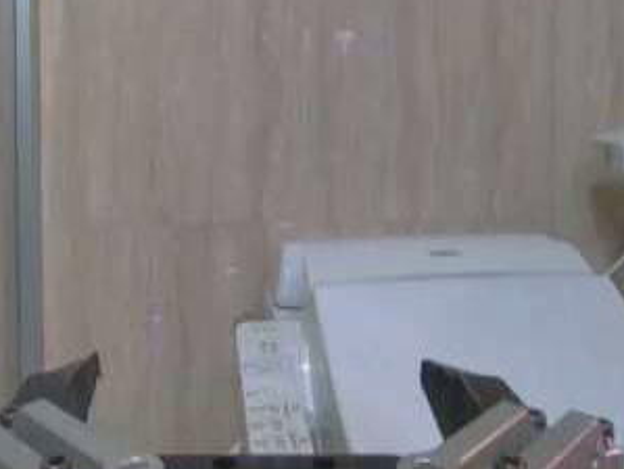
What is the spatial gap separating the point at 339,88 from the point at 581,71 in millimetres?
409

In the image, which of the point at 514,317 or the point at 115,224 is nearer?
the point at 514,317

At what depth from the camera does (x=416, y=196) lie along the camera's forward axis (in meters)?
1.122

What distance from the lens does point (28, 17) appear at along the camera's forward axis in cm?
95.9

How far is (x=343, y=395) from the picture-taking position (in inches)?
25.99

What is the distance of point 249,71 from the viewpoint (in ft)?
3.476

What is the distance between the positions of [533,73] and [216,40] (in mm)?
524

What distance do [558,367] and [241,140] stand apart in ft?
1.785

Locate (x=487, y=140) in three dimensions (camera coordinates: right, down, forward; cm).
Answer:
(28.1, -11.6, 113.9)

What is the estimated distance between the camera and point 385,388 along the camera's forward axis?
2.183 ft

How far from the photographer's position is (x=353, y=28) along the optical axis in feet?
3.584

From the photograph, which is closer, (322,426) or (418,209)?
(322,426)

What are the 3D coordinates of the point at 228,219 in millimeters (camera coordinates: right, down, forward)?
(-134, -16, 1056)

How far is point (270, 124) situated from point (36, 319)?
0.426 metres

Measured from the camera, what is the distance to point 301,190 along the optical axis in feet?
3.550

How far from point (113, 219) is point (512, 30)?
687 millimetres

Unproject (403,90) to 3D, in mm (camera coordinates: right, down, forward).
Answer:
(144, -175, 1111)

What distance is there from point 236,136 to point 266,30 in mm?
136

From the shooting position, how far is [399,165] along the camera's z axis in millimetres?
1114

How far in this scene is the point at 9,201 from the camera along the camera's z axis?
3.121ft
